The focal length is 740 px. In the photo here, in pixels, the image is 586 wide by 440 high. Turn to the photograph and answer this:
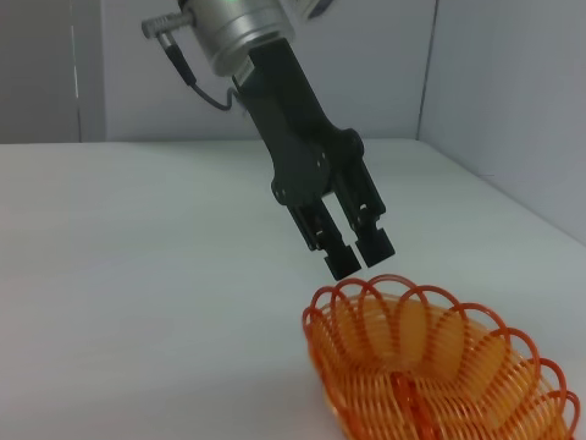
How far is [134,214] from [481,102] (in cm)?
42.7

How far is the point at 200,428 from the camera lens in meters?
0.409

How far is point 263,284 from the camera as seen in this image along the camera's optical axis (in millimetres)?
579

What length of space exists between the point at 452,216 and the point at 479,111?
0.188 m

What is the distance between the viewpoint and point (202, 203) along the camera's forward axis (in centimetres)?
73.3

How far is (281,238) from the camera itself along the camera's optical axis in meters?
0.663

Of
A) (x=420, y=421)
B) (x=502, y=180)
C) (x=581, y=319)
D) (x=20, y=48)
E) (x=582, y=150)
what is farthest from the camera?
(x=20, y=48)

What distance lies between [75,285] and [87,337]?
0.253 feet

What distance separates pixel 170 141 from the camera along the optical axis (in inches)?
36.52

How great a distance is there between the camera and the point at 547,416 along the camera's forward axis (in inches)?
15.28

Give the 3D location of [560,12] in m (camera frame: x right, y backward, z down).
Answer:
(0.262, -0.720, -0.203)

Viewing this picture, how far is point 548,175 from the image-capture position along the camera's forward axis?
29.33 inches

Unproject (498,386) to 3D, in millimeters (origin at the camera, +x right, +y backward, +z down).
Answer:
(120, -428, 98)

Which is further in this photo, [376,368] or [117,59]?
[117,59]

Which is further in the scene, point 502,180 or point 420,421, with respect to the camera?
point 502,180

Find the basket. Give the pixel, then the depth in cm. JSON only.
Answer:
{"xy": [437, 410], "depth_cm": 42.3}

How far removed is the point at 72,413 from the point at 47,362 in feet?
0.189

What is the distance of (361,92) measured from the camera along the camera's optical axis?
38.80 inches
